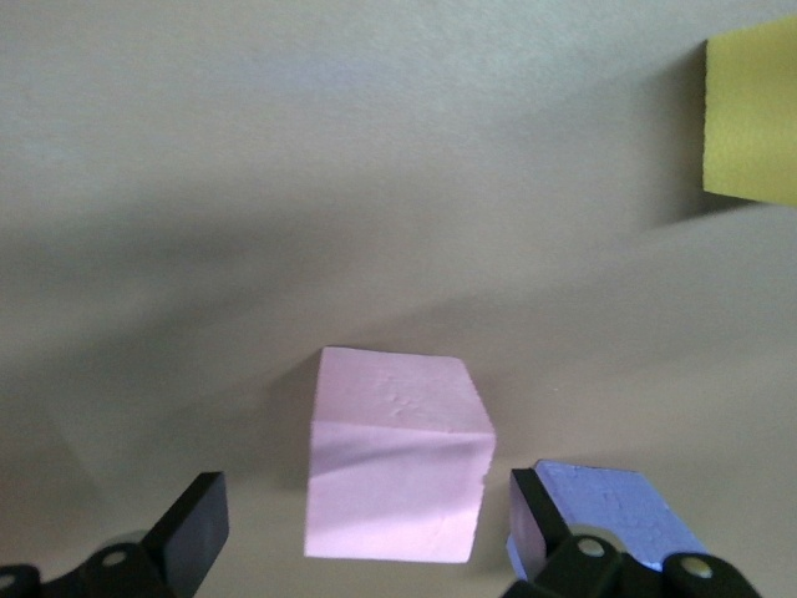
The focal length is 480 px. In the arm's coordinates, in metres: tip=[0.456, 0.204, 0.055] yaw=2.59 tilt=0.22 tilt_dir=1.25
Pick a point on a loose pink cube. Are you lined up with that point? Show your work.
Loose pink cube: pixel (395, 474)
Where the gripper would land: (369, 474)
Error right in the image: about 0.009 m
Error up in the image: about -0.001 m
Image right, in the arm's axes = (cos(yaw), sin(yaw)) = (cos(2.59), sin(2.59)) = (-0.852, 0.524)
Image up, in the arm's axes = (-sin(yaw), cos(yaw)) = (-0.524, -0.852)
Move = error right * image right + error up * image up = 0.009 * (-0.852, 0.524) + (-0.001) * (-0.524, -0.852) = (-0.007, 0.006) m
Goal = tip + move = (0.456, 0.204) + (-0.007, 0.006) = (0.449, 0.210) m
Distance to move = sqrt((-0.007)^2 + 0.006^2) = 0.009 m
Lined up (within 0.02 m)? 0.009 < 0.02, so yes
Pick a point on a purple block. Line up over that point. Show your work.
Purple block: pixel (612, 497)
Where the gripper would land: (369, 474)
Error right in the image: about 0.112 m
Error up in the image: about -0.053 m
Image right, in the arm's axes = (cos(yaw), sin(yaw)) = (cos(2.59), sin(2.59)) = (-0.852, 0.524)
Image up, in the arm's axes = (-sin(yaw), cos(yaw)) = (-0.524, -0.852)
Move = error right * image right + error up * image up = 0.112 * (-0.852, 0.524) + (-0.053) * (-0.524, -0.852) = (-0.068, 0.104) m
Goal = tip + move = (0.456, 0.204) + (-0.068, 0.104) = (0.388, 0.308) m
Distance to move = sqrt((-0.068)^2 + 0.104^2) = 0.124 m
Lined up to begin with (within 0.02 m)? 0.124 >= 0.02, so no
